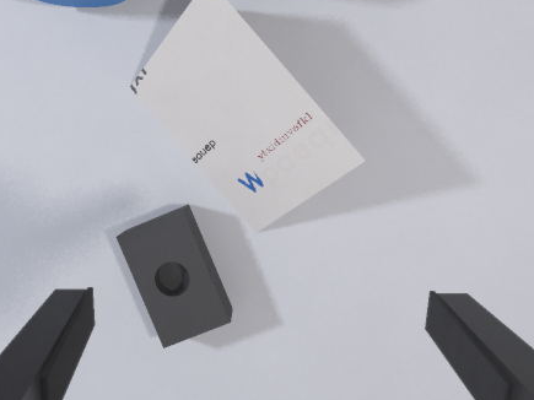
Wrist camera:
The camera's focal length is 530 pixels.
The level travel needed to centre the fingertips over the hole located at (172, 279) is 7.6 centimeters.
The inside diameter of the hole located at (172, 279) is 2.3 centimeters.
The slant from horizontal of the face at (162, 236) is 0°.
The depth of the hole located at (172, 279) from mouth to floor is 1.4 centimeters.
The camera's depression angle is 84°.
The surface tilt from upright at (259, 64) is 51°.
